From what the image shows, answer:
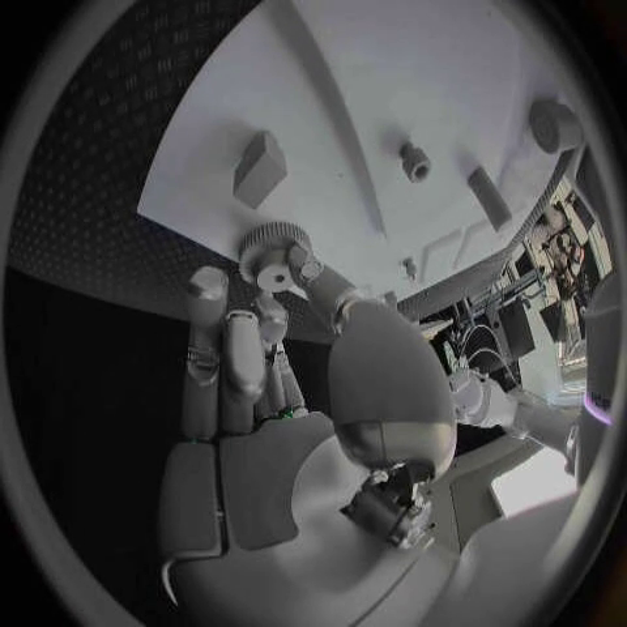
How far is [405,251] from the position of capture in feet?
0.589

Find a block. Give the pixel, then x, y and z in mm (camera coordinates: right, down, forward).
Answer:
(260, 169), at (-18, -44, 57)

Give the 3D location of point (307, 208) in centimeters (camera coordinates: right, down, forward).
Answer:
(0.0, -5.6, 11.0)

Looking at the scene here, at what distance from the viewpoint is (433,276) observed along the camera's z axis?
25.0 centimetres

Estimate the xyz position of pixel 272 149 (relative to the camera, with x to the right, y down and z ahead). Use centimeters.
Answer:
(-1.4, -5.2, 5.8)

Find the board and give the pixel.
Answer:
[392,79]

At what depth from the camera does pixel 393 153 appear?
2.81 inches

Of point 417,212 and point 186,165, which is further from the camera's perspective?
point 417,212

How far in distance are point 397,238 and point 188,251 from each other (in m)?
0.190

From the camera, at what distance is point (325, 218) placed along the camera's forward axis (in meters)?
0.121

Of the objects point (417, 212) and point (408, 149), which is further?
point (417, 212)

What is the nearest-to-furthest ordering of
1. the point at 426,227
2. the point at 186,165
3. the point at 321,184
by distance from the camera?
the point at 186,165, the point at 321,184, the point at 426,227

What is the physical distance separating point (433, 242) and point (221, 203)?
0.215 metres

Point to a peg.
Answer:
(417, 160)

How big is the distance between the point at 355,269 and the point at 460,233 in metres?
0.138

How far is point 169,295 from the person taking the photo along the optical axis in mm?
152

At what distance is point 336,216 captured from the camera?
121 mm

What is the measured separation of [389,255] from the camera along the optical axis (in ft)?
0.595

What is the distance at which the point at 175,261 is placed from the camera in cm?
12.1

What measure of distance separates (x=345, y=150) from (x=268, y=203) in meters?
0.052
